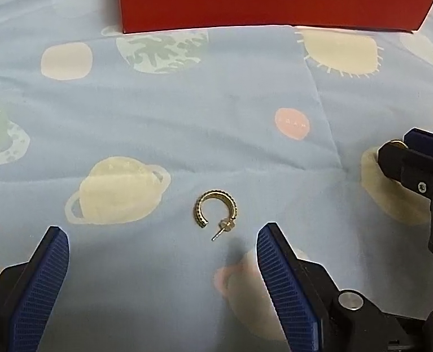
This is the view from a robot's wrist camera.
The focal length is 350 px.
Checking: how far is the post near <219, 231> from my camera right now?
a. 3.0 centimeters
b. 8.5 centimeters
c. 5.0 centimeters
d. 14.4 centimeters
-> d
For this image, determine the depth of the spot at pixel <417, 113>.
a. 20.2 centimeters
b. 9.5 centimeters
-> a
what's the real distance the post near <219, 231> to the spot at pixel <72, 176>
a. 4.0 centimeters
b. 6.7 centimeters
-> b
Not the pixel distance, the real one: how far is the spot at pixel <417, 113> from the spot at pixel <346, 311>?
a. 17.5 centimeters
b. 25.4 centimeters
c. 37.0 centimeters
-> a
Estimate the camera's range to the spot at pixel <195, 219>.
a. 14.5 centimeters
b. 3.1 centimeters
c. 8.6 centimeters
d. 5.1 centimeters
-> a
